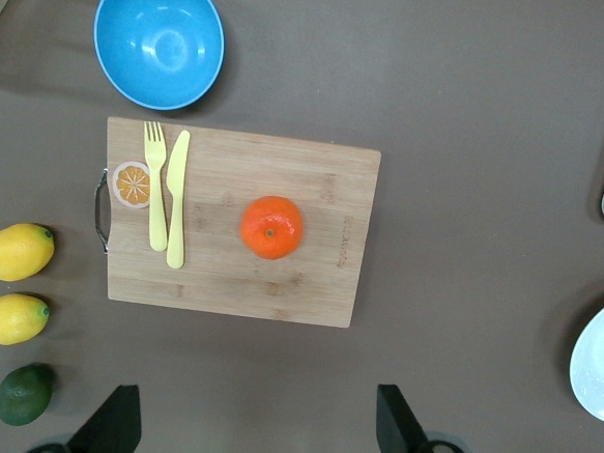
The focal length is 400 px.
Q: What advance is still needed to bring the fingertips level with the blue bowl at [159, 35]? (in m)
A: 0.313m
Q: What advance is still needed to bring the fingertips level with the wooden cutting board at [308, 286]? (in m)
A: 0.368m
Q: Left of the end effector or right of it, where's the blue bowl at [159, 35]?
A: Left
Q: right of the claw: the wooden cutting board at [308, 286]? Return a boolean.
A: True
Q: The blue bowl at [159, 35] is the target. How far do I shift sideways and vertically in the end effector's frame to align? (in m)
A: 0.133m to the left / 0.270m up
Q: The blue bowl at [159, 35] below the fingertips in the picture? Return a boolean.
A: False
